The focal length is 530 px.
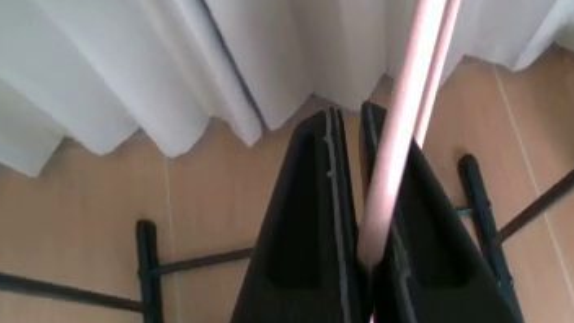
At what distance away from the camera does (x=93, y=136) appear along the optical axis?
1.19 metres

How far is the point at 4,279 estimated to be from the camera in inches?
26.79

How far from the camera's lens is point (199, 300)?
1.18 m

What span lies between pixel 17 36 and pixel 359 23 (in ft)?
1.84

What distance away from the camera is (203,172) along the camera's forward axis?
1276 mm

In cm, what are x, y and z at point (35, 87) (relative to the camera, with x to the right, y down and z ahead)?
(-44.4, -13.3, 95.8)

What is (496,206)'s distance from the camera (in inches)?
45.46

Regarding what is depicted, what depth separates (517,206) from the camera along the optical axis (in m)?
1.15

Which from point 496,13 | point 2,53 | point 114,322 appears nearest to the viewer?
point 2,53

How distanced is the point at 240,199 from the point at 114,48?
19.12 inches

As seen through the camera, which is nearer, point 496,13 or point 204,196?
point 496,13

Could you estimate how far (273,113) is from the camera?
117.2 cm

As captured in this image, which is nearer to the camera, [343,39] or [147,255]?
[343,39]

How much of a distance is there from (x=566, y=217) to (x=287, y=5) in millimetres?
744

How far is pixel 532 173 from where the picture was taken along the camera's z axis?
1166 millimetres

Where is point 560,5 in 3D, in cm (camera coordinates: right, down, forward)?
(52.2, -29.9, 99.1)

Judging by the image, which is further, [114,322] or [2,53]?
[114,322]

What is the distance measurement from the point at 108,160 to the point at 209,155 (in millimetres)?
252

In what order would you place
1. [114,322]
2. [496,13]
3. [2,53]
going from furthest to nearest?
1. [114,322]
2. [496,13]
3. [2,53]

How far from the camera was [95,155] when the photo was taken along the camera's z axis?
1.33m

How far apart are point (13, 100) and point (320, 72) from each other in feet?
2.02

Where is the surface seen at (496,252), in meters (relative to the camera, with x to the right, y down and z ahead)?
(0.432, 0.185, 1.089)

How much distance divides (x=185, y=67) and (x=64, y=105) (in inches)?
9.51
